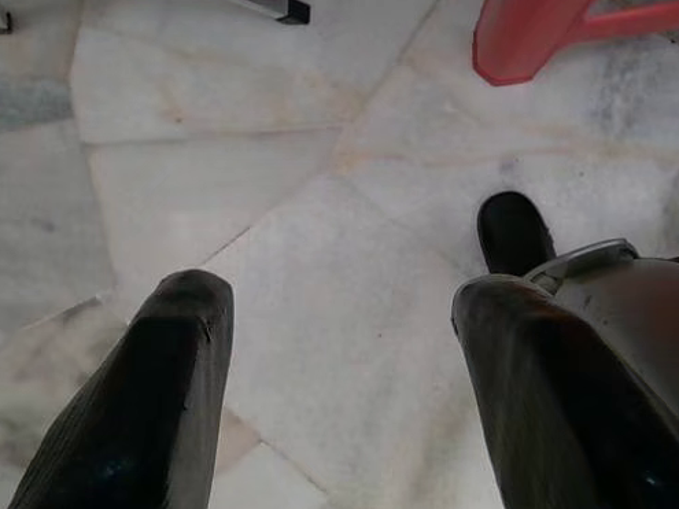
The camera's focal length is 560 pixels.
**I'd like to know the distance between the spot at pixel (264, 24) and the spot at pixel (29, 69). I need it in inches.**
about 12.8 in

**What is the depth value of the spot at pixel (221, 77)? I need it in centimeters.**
about 67.8 cm

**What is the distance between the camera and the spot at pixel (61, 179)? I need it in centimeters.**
about 72.4 cm

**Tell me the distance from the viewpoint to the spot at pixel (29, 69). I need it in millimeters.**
about 719 mm

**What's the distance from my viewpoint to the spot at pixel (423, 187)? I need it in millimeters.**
about 653 mm

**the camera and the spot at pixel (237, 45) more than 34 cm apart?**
yes

